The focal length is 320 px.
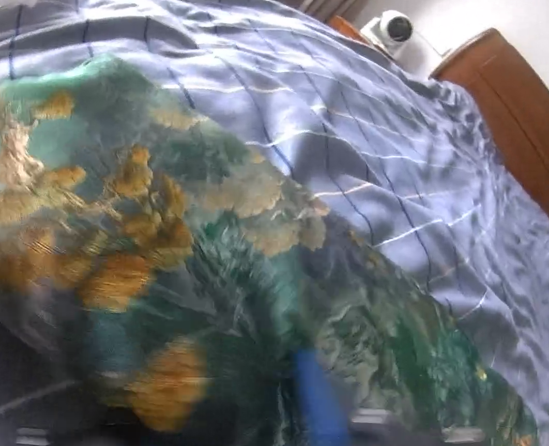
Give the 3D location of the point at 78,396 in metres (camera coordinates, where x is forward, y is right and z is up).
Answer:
(0.074, -0.060, -0.052)

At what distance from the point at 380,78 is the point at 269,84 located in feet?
1.131

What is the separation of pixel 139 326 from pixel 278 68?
270 mm

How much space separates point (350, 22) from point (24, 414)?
2274 millimetres

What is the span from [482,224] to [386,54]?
4.543ft

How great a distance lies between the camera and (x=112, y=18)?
17.7 centimetres

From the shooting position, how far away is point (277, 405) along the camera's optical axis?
0.273 feet

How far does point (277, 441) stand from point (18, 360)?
85 mm

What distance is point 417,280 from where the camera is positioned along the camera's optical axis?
230 mm

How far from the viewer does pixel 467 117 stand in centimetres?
107.9

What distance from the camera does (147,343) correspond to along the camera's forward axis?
0.223ft

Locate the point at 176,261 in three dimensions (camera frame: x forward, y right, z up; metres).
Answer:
(0.082, -0.026, -0.010)

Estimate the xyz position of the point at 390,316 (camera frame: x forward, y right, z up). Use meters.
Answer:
(0.157, 0.062, -0.048)

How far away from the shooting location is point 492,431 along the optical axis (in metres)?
0.180

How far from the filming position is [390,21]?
1.429m

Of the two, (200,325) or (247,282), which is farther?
(247,282)

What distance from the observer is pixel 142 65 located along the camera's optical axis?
0.176m

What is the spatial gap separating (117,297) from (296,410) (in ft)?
0.205

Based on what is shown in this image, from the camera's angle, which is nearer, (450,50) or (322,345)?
(322,345)

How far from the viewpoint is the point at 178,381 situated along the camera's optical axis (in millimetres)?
68

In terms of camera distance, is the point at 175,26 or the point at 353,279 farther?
the point at 175,26

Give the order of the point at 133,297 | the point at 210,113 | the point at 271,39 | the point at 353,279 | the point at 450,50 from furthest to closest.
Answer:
the point at 450,50 > the point at 271,39 > the point at 210,113 > the point at 353,279 > the point at 133,297

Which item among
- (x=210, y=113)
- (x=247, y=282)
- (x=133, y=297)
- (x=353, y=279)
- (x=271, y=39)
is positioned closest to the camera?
(x=133, y=297)
